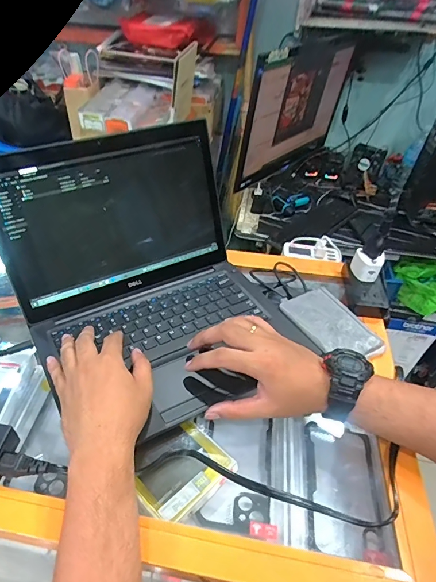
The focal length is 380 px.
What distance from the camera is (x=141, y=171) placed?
1.639 ft

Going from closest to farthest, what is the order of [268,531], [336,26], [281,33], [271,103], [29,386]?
1. [268,531]
2. [29,386]
3. [271,103]
4. [336,26]
5. [281,33]

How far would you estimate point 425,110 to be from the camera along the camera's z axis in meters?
1.612

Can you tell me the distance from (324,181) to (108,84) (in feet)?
3.133

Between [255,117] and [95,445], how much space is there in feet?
3.541

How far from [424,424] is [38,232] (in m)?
0.460

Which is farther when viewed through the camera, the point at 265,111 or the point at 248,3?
the point at 248,3

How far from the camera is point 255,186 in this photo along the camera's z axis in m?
1.515

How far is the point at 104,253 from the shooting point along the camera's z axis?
1.624ft

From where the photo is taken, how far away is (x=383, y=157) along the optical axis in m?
1.700

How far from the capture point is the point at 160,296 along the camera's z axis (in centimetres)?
51.5

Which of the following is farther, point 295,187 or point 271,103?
point 295,187

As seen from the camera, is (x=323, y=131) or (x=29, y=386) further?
(x=323, y=131)

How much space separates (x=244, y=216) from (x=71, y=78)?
74.4 centimetres

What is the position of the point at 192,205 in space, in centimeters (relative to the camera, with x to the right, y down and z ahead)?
(-4.1, -11.8, 55.1)

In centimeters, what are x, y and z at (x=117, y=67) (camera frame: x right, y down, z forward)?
(-35.6, -75.5, 135.7)

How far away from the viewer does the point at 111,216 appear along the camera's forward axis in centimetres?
49.1

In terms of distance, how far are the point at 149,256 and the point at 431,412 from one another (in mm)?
375

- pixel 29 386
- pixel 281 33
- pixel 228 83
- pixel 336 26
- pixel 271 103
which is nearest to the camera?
pixel 29 386

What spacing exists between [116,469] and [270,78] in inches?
41.71

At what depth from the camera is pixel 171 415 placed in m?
0.378

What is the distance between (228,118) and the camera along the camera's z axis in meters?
1.659

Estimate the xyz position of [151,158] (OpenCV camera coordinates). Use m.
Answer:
(-0.090, -0.167, 0.503)
